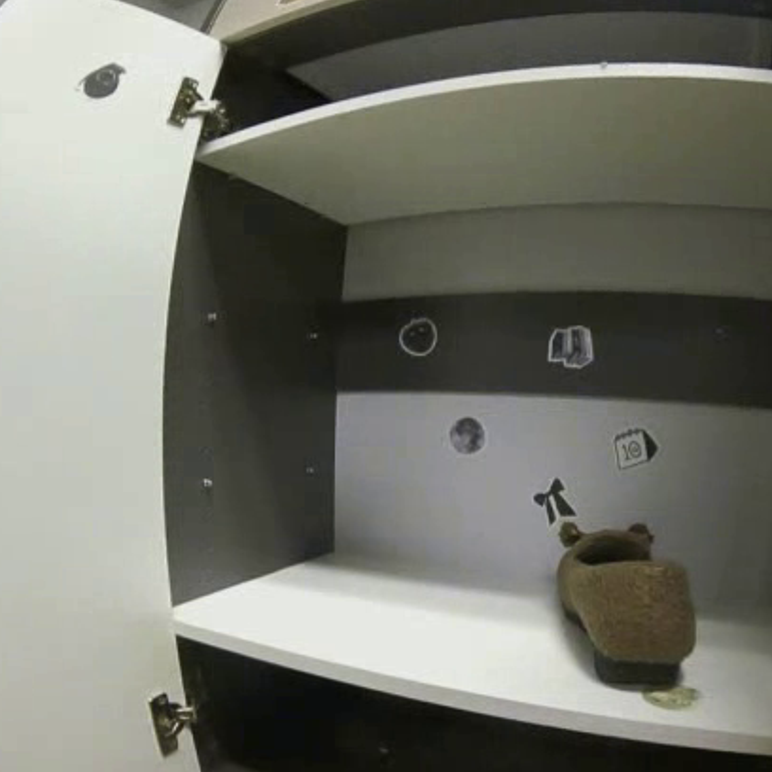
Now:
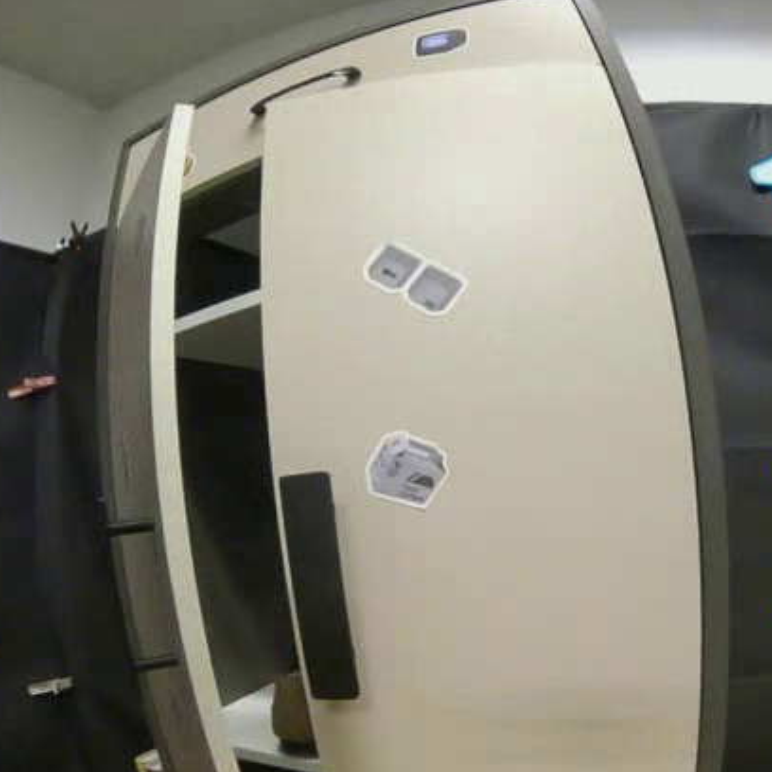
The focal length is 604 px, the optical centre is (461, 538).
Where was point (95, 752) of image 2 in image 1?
hidden
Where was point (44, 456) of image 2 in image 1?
hidden
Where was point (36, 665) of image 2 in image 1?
hidden
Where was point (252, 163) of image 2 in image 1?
out of view
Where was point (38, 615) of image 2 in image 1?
hidden
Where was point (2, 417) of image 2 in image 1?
hidden
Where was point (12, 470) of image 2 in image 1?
hidden
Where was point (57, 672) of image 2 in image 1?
hidden
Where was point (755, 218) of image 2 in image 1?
out of view
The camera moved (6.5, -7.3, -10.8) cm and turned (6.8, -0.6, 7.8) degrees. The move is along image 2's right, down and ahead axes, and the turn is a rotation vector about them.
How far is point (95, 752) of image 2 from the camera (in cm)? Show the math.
Same point in image 1: hidden, so can't triangulate
Depth: about 113.2 cm
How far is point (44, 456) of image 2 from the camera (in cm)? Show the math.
Same point in image 1: hidden, so can't triangulate
Depth: about 111.0 cm
